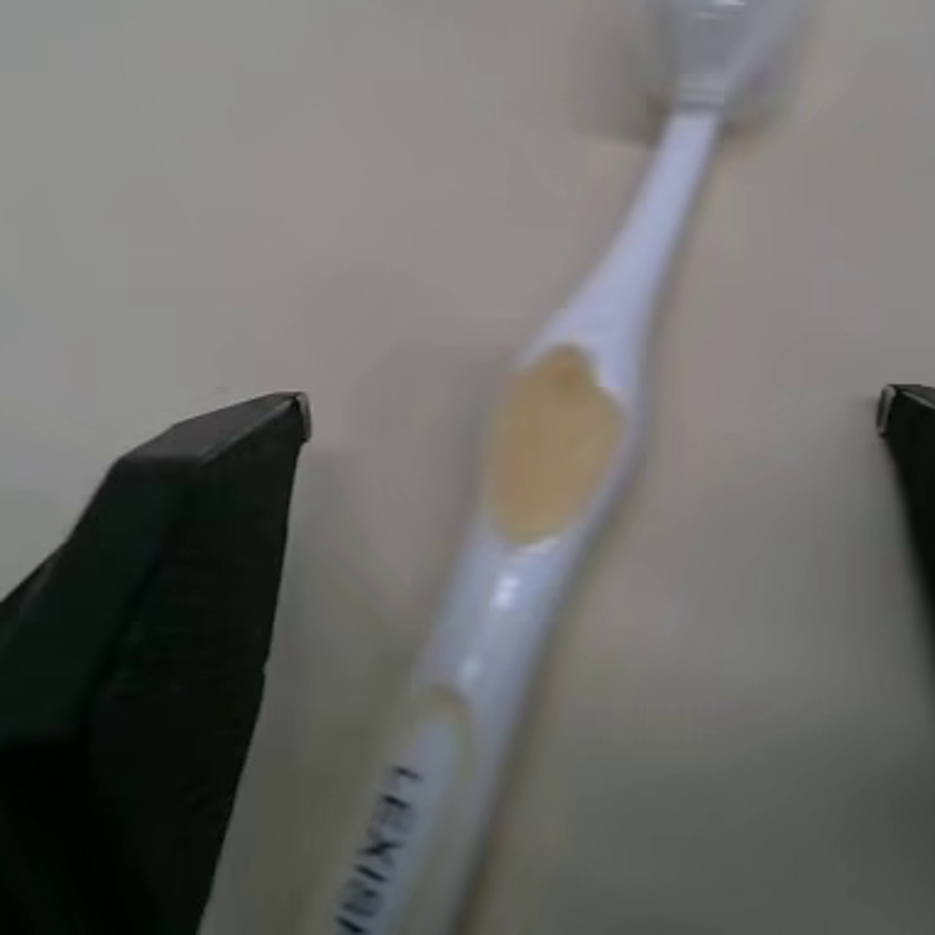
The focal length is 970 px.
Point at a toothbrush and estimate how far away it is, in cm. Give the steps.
Location: (581, 397)
Edge pixels: (516, 360), (643, 406)
Size in the image = √((643 − 516)² + (406 − 360)²) = 135 px
Actual size ≈ 1.4 cm
Distance from the camera = focal length × actual size / size in the image = 970 × 1.4 / 135 = 10.1 cm
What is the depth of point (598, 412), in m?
0.097
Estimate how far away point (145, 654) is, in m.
0.061
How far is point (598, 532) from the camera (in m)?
0.100
